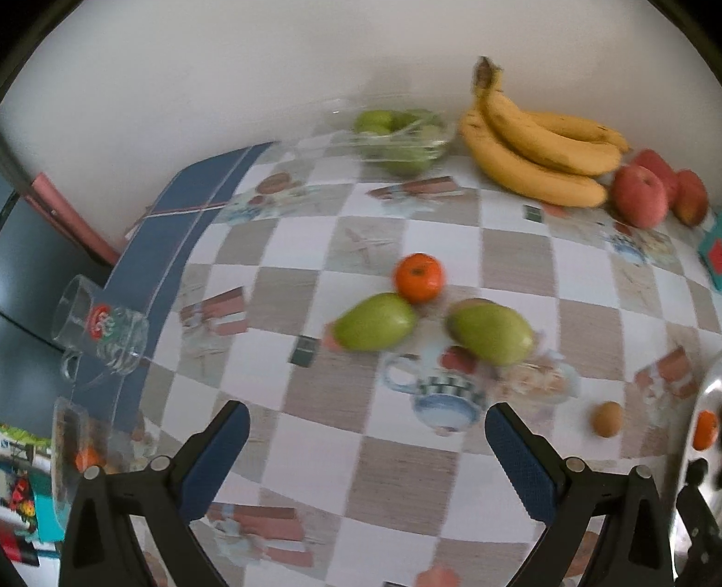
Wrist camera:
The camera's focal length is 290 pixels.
Q1. Could you estimate how far point (439, 300) is from the camera (cm)? Number only.
A1. 21.5

Q2. How much distance separates the camera from point (587, 230) (cm)? Number only.
A2. 21.2

Q3. Tell me the distance between the camera and point (472, 163). In cm, please. Number only.
A3. 29.0

Q4. How far off is point (472, 174) from whoever took this picture (cm)? Number only.
A4. 28.0

